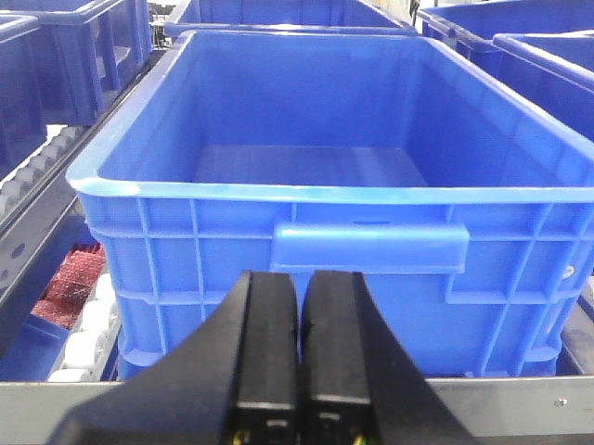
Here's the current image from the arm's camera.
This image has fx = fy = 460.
how much further back is the spot at pixel (63, 97) compared to the spot at pixel (144, 110)
A) 66.5 centimetres B) 11.9 centimetres C) 21.1 centimetres D) 37.5 centimetres
D
How far off is the spot at pixel (328, 417) from whoever took this picture?
A) 4.1 centimetres B) 7.5 centimetres
B
How far into the scene is the spot at pixel (323, 271), counting from the camera?
A) 3.4 centimetres B) 6.4 centimetres C) 12.0 centimetres
C
